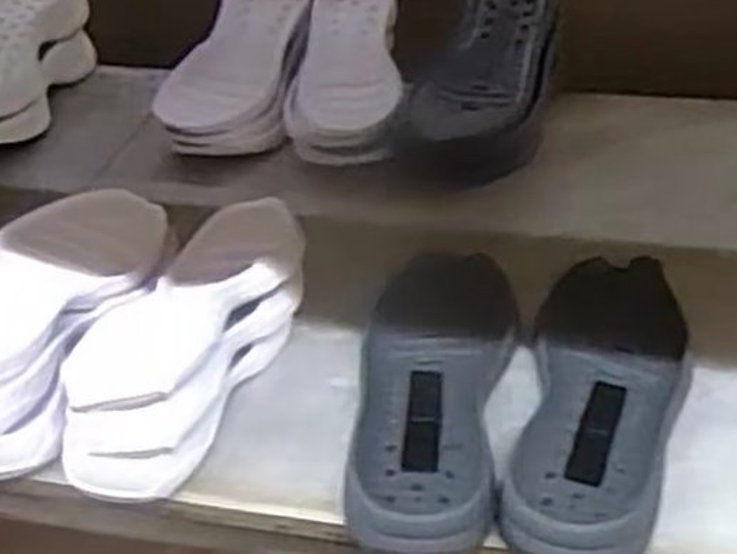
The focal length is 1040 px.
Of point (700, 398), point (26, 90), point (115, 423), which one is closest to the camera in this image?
point (115, 423)

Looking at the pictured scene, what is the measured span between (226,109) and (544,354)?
44.4 cm

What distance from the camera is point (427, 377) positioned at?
71.9 cm

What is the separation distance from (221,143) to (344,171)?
0.127m

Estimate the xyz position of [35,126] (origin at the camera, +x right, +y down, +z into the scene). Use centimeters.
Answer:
(-34.5, -15.5, 105.8)

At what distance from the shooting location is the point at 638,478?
2.012 feet

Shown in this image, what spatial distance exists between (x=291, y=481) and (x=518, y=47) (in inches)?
22.12

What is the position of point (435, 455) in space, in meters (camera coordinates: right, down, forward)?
(0.041, 0.110, 0.646)

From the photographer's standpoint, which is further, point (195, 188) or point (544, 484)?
point (195, 188)

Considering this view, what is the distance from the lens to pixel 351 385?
731mm

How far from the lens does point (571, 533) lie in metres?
0.566

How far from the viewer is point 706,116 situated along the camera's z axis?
107.1 cm

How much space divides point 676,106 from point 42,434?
740 mm

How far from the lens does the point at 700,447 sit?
2.200 ft

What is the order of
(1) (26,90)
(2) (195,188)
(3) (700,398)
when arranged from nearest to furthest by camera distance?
1. (3) (700,398)
2. (2) (195,188)
3. (1) (26,90)

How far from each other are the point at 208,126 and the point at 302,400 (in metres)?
0.379

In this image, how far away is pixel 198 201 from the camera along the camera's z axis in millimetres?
951

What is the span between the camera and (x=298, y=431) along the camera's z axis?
69.5 centimetres

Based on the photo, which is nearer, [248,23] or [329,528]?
[329,528]

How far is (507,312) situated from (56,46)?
633 millimetres

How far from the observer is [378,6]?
110.7 cm

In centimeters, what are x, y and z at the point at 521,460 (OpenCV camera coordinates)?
(9.3, 11.2, 64.0)
